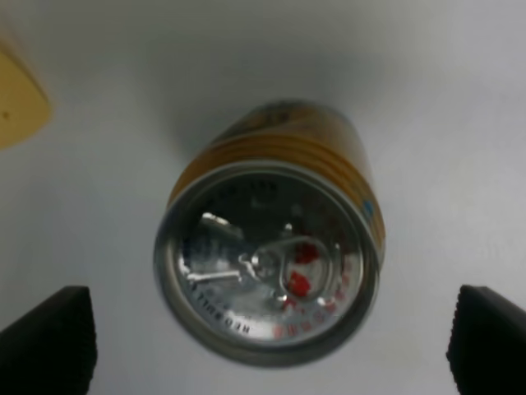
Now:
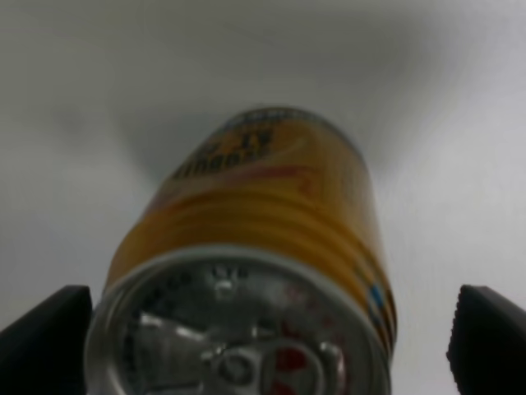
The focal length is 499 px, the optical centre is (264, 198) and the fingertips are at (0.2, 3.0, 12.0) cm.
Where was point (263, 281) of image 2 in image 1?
[287, 191]
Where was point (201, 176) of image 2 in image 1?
[236, 135]
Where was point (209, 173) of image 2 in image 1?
[242, 134]
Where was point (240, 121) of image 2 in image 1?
[263, 108]
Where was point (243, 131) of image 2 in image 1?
[266, 113]
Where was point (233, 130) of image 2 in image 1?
[258, 113]
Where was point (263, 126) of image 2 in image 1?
[280, 110]
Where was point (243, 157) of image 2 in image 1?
[268, 125]
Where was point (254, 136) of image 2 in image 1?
[274, 116]
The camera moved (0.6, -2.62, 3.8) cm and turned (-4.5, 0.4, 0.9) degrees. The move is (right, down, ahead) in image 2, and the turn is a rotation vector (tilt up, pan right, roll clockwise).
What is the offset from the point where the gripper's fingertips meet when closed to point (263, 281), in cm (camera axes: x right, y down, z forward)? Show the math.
In image 1: (287, 191)
Lens distortion: small
With the camera's turn undone = (287, 191) rotated by (4.5, -0.4, -0.9) degrees = (283, 151)
Shift in y = 151 - 281 = -130 px
Pixels from centre = 151 - 198 = -47 px
Depth = (focal length × move down - pixels from centre × move ahead) / shift = (499 × (-2.62) - (-47) × 3.8) / (-130) = (-1307.38 - (-178.6)) / (-130) = -1128.78 / (-130) = 8.7 cm
Right of the camera = (x - centre x) × depth / focal length = (263 - 264) × 8.7 / 499 = 0.0 cm
Down from the camera = (y - centre y) × depth / focal length = (281 - 198) × 8.7 / 499 = 1.4 cm
From the fingertips = (right, down, depth) - fingertips = (0.0, 1.4, 8.7) - (0.2, 3.0, 12.0) = (-0.2, -1.6, -3.3) cm
Between the fingers? no
